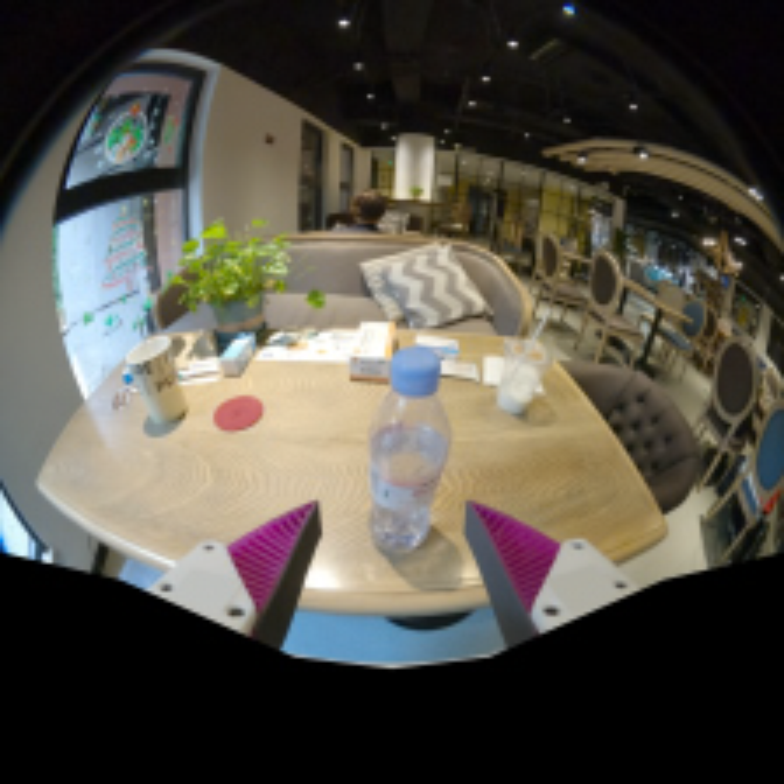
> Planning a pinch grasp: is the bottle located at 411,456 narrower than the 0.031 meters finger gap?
No.
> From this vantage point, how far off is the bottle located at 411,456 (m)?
Roughly 0.210 meters.
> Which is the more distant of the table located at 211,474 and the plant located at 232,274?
Looks like the plant.
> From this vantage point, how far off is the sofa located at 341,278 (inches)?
The sofa located at 341,278 sits about 61.1 inches away.
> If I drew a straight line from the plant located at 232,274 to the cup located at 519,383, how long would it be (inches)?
Straight line: 23.4 inches.
